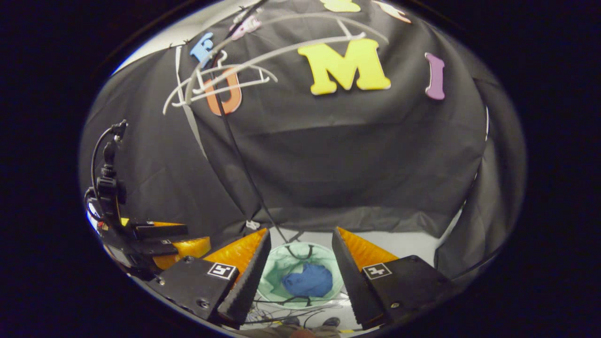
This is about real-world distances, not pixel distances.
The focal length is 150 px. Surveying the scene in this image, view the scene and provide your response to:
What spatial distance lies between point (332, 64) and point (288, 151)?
0.550 meters

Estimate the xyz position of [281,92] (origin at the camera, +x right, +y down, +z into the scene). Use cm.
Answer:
(-9.3, -43.3, 61.8)

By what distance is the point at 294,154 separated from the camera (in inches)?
31.58

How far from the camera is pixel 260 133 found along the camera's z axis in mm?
777

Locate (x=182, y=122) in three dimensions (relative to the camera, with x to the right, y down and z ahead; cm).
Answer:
(-68.5, -32.9, 61.8)

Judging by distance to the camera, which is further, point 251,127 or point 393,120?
point 251,127

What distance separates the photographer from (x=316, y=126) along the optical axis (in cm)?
68.2

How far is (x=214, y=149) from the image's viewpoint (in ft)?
3.011

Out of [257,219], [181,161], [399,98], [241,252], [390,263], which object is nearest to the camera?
[390,263]

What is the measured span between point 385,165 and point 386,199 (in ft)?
0.957

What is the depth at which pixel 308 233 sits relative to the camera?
1087mm

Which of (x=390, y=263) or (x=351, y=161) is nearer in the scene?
(x=390, y=263)

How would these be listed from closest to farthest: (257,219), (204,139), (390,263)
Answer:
(390,263) → (204,139) → (257,219)

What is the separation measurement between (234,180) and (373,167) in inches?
37.64

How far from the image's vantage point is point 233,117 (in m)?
0.754

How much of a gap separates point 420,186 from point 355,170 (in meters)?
0.468

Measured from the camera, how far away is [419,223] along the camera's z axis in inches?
28.89

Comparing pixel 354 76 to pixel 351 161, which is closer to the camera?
pixel 354 76

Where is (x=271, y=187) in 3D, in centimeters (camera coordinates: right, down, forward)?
(-20.5, 11.5, 100.0)

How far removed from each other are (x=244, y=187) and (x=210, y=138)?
485 millimetres

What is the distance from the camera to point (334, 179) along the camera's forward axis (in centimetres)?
84.0

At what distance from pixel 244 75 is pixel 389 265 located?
0.886 meters

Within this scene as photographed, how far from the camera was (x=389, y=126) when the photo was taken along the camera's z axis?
582mm
